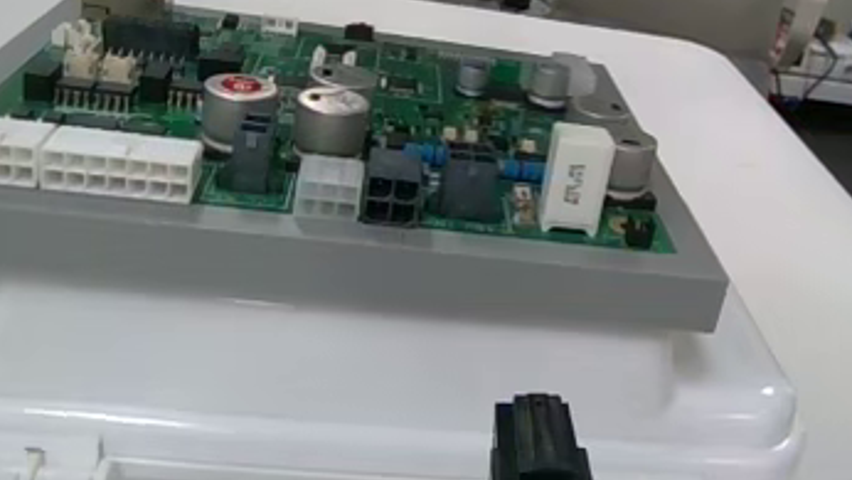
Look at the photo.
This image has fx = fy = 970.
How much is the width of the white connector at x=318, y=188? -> Around 1.5 cm.
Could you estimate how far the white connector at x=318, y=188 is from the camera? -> Around 22.1 cm.
